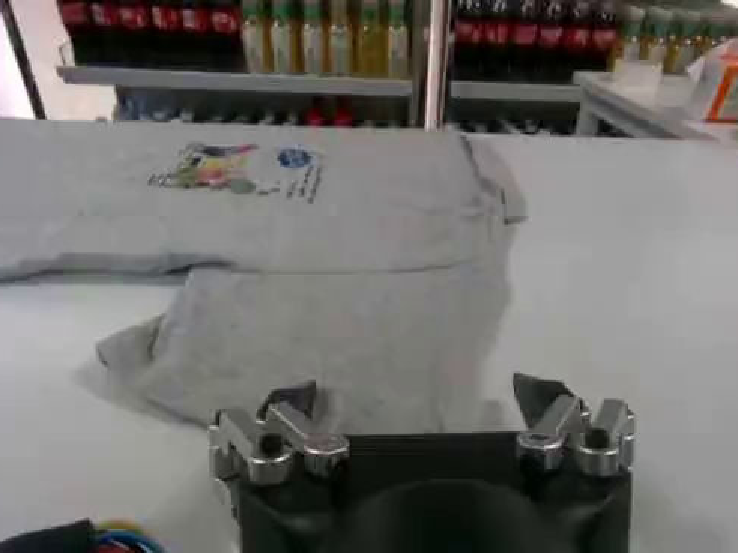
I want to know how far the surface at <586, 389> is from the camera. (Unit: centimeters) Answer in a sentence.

The camera is separated from the surface at <586, 389> by 23.6 cm.

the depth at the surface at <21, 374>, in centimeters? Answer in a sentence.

The distance between the lens and the surface at <21, 374> is 24.6 cm.

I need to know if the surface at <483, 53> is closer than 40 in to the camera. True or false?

False.

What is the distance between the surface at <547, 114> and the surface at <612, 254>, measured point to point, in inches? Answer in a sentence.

The 3D distance between the surface at <547, 114> and the surface at <612, 254> comes to 50.8 in.

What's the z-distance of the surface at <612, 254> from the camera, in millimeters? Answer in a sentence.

The estimated depth of the surface at <612, 254> from the camera is 358 mm.

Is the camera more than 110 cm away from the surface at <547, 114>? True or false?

True.

